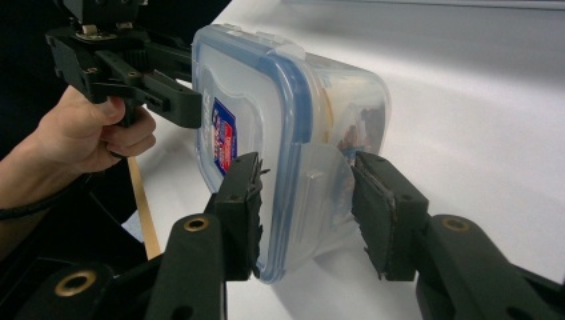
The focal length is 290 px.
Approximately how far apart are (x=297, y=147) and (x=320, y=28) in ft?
0.691

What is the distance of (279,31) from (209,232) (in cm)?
28.3

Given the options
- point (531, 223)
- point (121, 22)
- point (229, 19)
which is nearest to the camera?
point (531, 223)

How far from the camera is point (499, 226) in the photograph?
11.6 centimetres

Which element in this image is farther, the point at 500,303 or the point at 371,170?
the point at 371,170

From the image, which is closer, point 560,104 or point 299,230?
point 299,230

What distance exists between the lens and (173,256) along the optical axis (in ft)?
0.190

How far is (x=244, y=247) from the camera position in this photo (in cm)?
7.5

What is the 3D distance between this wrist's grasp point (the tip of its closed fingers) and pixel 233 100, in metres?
0.051

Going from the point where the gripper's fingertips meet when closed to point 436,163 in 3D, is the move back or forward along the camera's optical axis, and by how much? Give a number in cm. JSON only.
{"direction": "forward", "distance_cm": 3.1}

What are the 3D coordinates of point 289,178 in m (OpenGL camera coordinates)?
(0.002, -0.006, -0.091)

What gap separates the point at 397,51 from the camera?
0.639 ft

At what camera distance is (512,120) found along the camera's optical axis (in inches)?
5.21

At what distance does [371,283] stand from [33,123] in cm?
126.4

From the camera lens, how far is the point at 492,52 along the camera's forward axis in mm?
154

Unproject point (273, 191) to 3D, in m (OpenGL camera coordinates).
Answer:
(-0.003, -0.010, -0.096)

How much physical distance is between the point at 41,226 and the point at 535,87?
19.97 inches

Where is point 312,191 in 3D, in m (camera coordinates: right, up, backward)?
(0.010, -0.010, -0.095)

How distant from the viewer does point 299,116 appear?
0.085 m

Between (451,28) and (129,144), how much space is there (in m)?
0.265

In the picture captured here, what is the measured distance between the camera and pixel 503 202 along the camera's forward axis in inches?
4.70

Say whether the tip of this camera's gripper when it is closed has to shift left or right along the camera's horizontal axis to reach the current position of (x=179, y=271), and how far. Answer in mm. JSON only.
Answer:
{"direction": "left", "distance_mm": 28}

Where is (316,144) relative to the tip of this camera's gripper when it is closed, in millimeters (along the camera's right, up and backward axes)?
(2, 11, 22)

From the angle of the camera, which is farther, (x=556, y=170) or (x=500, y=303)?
(x=556, y=170)

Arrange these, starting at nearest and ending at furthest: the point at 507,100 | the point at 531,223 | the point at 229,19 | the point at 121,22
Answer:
1. the point at 531,223
2. the point at 507,100
3. the point at 121,22
4. the point at 229,19

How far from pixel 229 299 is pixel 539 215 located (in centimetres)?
15.7

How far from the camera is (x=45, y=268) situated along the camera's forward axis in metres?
0.402
